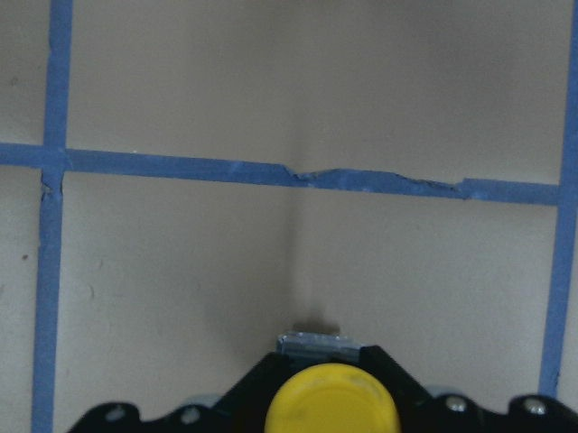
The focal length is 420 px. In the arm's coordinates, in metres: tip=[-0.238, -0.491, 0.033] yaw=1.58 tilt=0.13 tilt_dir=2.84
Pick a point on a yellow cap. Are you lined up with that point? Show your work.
Yellow cap: pixel (333, 403)
Spot straight below the gripper: (321, 367)
Gap right in the picture ≈ -0.001 m
Gap up in the picture ≈ 0.003 m
Picture right, in the arm's axes = (cos(yaw), sin(yaw)) = (cos(1.58), sin(1.58)) = (-0.009, 1.000)
Picture up, in the arm's axes = (-sin(yaw), cos(yaw)) = (-1.000, -0.009)
Move = gap right × picture right + gap up × picture up = -0.001 × (-0.009, 1.000) + 0.003 × (-1.000, -0.009) = (-0.003, -0.001) m
Target = tip + move = (-0.238, -0.491) + (-0.003, -0.001) = (-0.241, -0.492) m
Distance to move = √((-0.003)² + (-0.001)²) = 0.003 m
Lined up (within 0.02 m)? 0.003 < 0.02, so yes
